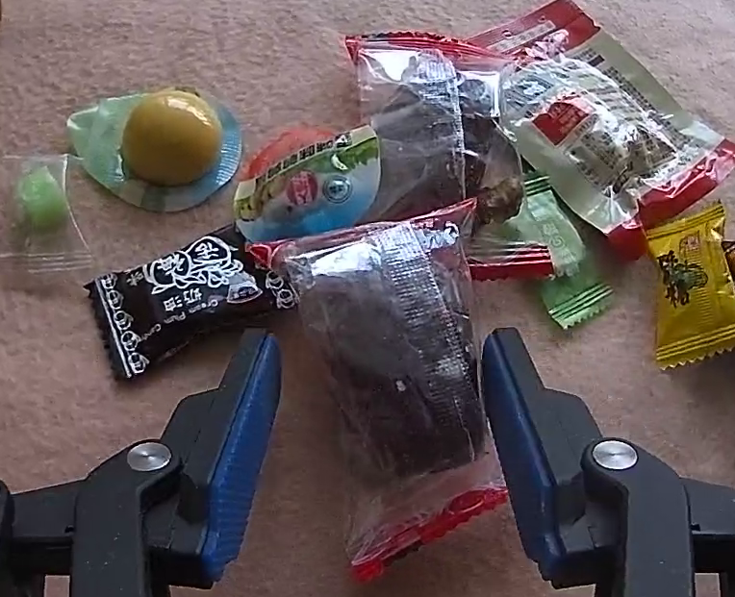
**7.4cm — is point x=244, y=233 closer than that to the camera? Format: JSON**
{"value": false}

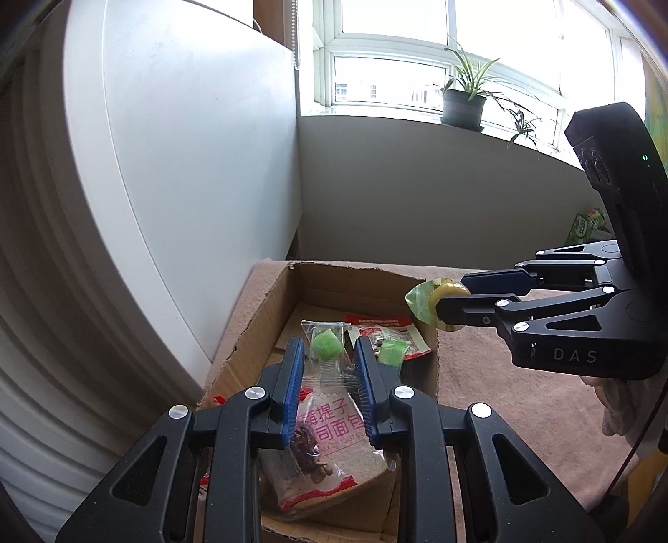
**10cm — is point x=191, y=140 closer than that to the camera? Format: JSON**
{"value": false}

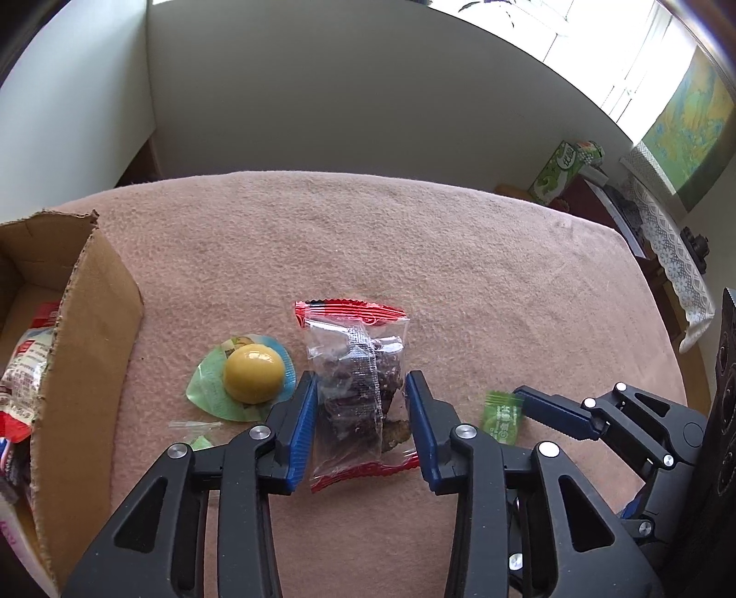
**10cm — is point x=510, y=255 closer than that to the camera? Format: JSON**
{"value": false}

